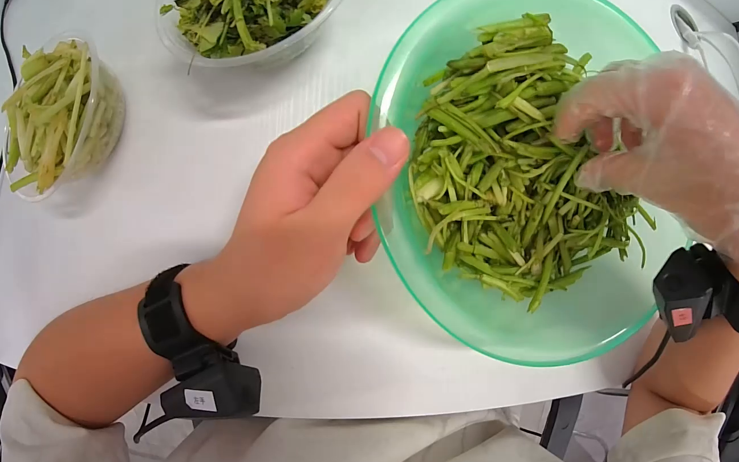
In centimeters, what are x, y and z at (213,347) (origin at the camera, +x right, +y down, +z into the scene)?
(-9.5, 6.6, 18.6)

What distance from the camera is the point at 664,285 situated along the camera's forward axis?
133mm

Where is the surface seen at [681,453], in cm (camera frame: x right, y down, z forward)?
(22.8, 16.1, 13.9)

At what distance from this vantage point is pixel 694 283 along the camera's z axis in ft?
0.399

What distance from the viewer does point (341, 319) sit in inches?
9.53

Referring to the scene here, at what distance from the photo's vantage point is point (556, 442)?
36.7 cm

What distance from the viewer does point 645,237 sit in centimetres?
20.1

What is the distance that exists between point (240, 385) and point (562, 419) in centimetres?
41.2

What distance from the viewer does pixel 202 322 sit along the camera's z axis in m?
0.172

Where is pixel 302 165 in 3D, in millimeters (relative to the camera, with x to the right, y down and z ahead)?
(-31, -29, 154)

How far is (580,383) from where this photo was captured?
262 mm

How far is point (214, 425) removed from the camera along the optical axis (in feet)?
0.831

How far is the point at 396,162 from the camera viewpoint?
145 mm
